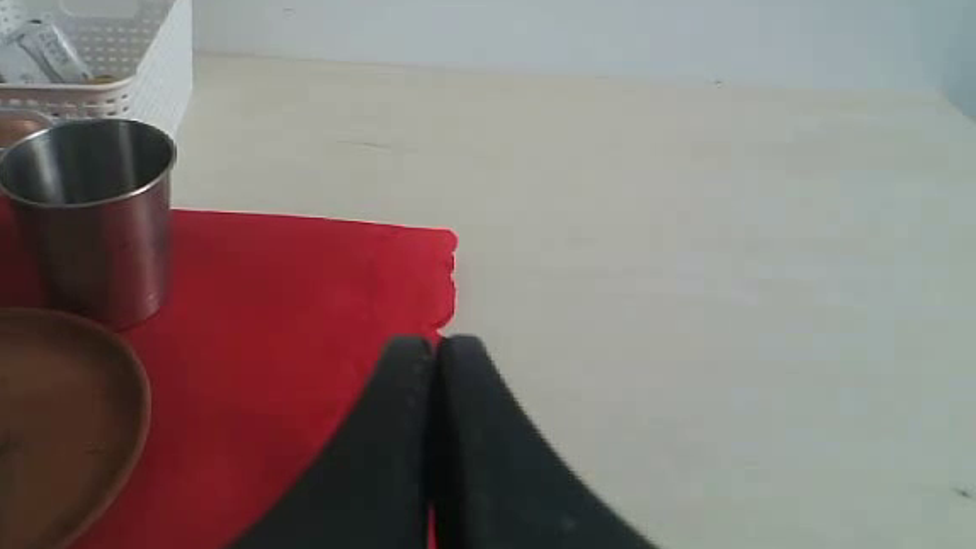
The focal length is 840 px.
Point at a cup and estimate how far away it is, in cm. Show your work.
Position in the image: (85, 184)
Opposite edges: (76, 313), (87, 121)
Span in pixels = √((87 - 76)² + (313 - 121)²) = 192 px
Physical span ≈ 9.1 cm
Depth = focal length × physical span / span in pixels = 840 × 9.1 / 192 = 39.8 cm
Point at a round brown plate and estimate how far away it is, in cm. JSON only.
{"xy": [17, 408], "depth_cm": 34.7}
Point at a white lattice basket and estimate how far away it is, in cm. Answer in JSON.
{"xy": [123, 11], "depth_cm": 62.4}
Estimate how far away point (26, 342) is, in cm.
37.2
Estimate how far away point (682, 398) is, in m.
0.390
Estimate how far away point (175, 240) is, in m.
0.441
